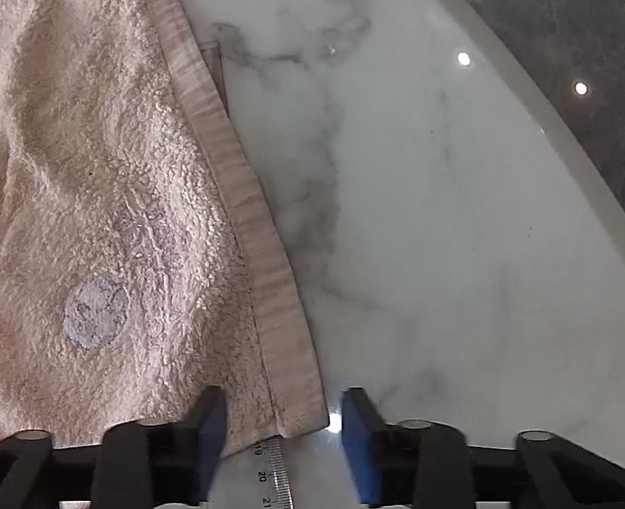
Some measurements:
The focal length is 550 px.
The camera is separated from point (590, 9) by 0.694 m.
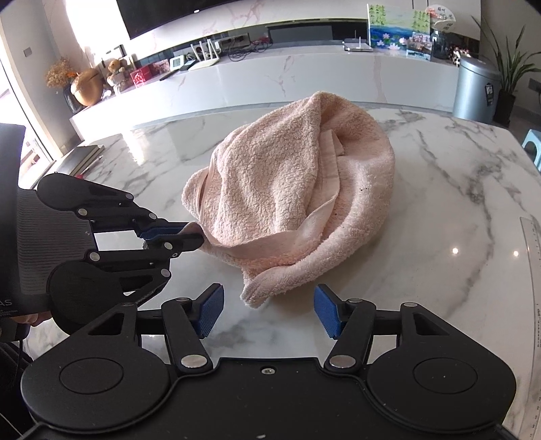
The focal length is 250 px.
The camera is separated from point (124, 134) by 0.567 m.
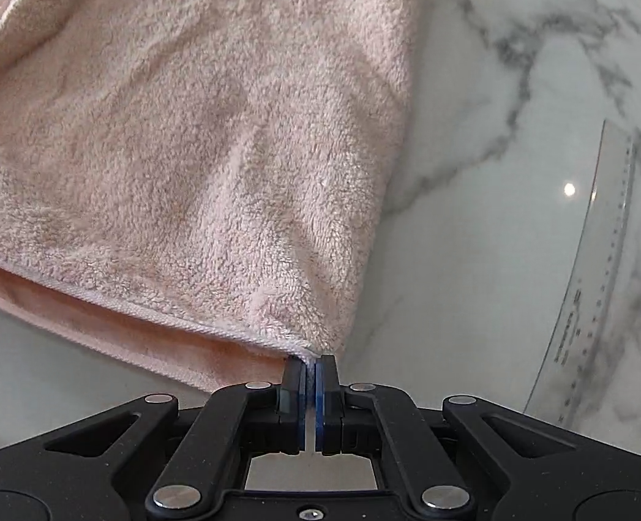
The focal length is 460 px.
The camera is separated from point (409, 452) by 0.070 m.
